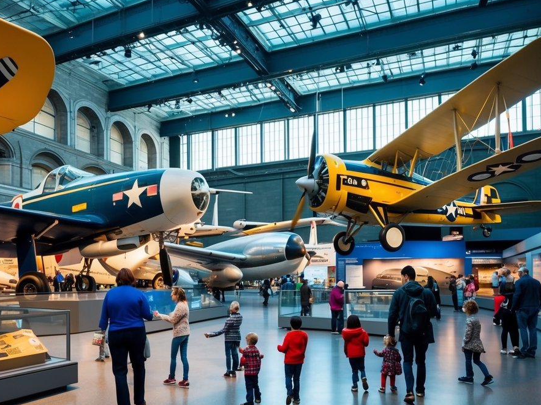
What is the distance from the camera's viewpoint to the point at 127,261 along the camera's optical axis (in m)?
16.9

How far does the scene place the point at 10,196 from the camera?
77.8ft

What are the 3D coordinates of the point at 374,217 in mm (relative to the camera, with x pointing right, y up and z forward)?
(2125, -311, 9630)

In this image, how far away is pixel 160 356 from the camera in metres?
7.29

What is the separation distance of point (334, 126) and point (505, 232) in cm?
1303

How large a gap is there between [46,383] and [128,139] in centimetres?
3085

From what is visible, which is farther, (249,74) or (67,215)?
(249,74)

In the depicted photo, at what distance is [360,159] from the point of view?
3053 cm

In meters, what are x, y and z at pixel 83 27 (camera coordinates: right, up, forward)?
(-8.98, 8.40, 21.60)

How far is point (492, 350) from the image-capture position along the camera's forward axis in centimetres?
851

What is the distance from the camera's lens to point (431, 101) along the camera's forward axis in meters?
30.0

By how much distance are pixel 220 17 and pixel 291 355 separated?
16.4m

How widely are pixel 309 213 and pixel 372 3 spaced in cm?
1534

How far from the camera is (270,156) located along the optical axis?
34921 mm

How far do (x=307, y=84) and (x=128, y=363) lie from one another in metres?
26.3

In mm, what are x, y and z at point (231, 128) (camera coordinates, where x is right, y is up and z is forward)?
(-3064, 5835, 36017)

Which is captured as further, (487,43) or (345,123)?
(345,123)

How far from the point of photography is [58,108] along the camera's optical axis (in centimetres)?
2797

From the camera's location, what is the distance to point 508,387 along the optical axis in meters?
5.76

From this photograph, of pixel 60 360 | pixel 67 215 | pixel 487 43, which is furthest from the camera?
pixel 487 43

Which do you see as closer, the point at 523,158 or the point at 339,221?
the point at 523,158

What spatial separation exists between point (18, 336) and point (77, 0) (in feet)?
63.1

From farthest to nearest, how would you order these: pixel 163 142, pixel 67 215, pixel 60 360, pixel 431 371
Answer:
pixel 163 142, pixel 67 215, pixel 431 371, pixel 60 360
